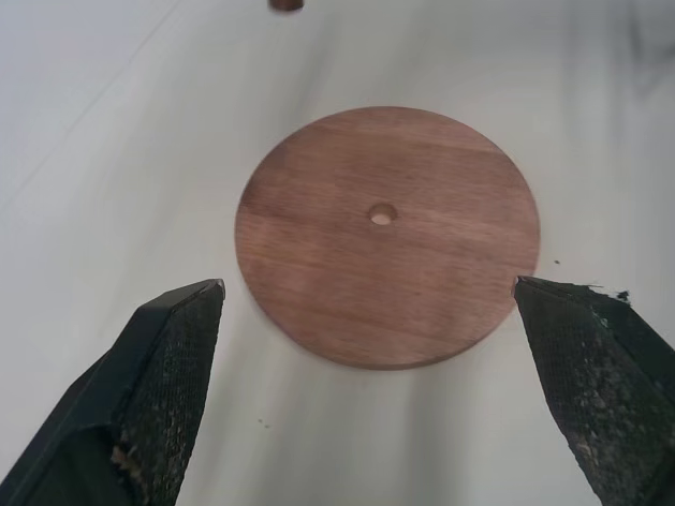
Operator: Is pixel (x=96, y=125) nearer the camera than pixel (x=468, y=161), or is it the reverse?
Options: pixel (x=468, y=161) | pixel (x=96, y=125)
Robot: pixel (x=468, y=161)
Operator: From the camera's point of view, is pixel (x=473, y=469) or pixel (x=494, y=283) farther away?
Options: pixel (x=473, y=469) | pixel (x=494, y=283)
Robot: pixel (x=494, y=283)
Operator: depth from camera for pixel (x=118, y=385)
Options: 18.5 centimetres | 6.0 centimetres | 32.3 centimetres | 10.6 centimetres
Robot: 6.0 centimetres
